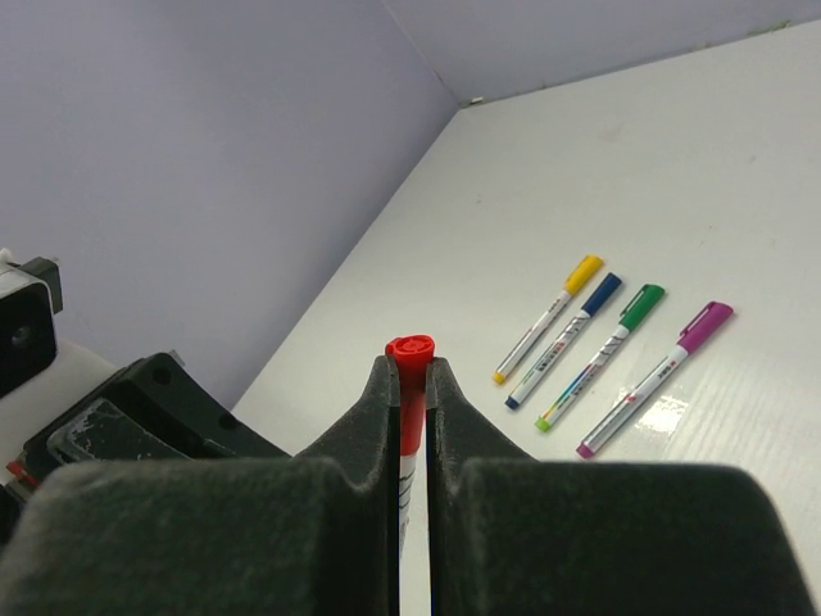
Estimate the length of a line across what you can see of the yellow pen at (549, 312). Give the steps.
Physical size ≈ 13.9 cm
Opposite edges: (494, 379), (596, 257)
Size in pixels = √((596 - 494)² + (379 - 257)²) = 159 px
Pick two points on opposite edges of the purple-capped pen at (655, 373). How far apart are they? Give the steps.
Physical size ≈ 14.0 cm
Opposite edges: (578, 453), (724, 304)
Size in pixels = √((724 - 578)² + (453 - 304)²) = 209 px
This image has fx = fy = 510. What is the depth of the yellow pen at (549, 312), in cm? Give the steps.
Distance from the camera = focal length × physical size / size in pixels = 510 × 13.9 / 159 = 44.6 cm
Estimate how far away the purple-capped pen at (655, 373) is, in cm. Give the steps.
Distance from the camera = focal length × physical size / size in pixels = 510 × 14.0 / 209 = 34.2 cm
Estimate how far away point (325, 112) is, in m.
0.775
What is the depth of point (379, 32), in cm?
80.0
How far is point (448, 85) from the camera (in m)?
0.884
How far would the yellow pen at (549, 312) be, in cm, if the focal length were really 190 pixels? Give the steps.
Distance from the camera = focal length × physical size / size in pixels = 190 × 13.9 / 159 = 16.6 cm
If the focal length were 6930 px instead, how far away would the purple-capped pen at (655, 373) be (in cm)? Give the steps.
Distance from the camera = focal length × physical size / size in pixels = 6930 × 14.0 / 209 = 464.2 cm
